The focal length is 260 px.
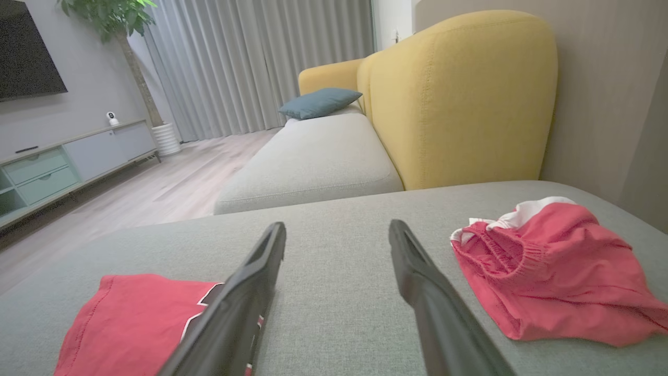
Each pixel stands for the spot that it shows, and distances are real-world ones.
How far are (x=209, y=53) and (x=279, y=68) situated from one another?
0.94 meters

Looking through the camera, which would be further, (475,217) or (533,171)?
(533,171)

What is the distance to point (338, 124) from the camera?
1331 mm

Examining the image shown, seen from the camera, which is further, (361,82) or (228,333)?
(361,82)

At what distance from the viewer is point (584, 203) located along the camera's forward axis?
16.26 inches

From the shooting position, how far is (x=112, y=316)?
0.26 m

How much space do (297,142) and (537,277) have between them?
973mm

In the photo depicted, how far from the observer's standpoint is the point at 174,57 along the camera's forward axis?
3402mm

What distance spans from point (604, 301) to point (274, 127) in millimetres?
3994

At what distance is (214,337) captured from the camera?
0.06 metres

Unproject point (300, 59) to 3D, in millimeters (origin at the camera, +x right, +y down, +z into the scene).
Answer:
(-448, -1989, 3397)

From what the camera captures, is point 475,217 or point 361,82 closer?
point 475,217

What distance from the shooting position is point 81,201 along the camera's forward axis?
2100 millimetres

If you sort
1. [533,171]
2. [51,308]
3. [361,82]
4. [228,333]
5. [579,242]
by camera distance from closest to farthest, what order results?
[228,333], [579,242], [51,308], [533,171], [361,82]

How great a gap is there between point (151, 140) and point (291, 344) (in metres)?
3.38

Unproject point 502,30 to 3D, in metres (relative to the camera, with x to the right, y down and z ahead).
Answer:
(0.327, -0.346, 0.483)

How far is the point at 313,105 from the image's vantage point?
1.69 metres

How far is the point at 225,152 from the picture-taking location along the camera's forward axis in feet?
9.37

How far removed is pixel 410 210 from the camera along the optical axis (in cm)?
43.5

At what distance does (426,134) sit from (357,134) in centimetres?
51.6

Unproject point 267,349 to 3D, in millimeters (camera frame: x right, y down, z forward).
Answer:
(-66, 139, 252)

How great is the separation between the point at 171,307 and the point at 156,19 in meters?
4.44

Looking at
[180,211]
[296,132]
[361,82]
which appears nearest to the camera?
[296,132]
